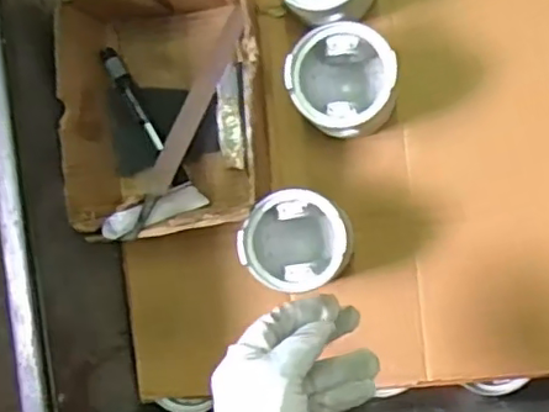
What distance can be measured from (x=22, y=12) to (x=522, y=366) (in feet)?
1.711

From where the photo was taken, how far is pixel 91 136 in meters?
0.650

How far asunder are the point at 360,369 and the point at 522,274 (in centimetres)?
23.1

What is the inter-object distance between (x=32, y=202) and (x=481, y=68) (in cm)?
39.9

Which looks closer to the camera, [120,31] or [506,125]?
[506,125]

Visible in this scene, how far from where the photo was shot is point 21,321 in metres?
0.538

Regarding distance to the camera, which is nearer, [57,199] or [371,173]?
[57,199]

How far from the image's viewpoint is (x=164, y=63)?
27.37 inches

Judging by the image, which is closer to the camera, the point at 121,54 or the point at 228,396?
the point at 228,396

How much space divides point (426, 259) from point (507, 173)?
0.105m

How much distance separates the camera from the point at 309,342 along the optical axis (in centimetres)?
44.0

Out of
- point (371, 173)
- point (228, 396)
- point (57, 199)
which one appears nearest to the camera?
point (228, 396)

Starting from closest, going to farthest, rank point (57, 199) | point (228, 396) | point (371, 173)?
point (228, 396), point (57, 199), point (371, 173)

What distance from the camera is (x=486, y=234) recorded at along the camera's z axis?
63.7 cm

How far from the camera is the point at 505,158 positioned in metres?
0.634

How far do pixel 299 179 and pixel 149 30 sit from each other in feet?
0.686

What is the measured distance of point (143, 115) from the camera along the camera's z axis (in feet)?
2.189

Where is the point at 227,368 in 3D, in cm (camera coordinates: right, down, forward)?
(-2.9, 10.0, 43.4)

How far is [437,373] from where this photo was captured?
63.4 centimetres

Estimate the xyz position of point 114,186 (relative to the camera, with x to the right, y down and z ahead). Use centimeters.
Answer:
(-15.0, -1.8, 67.1)

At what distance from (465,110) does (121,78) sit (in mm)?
317

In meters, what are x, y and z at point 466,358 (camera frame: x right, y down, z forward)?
(0.173, 0.137, 0.634)

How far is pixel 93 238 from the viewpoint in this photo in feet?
1.999
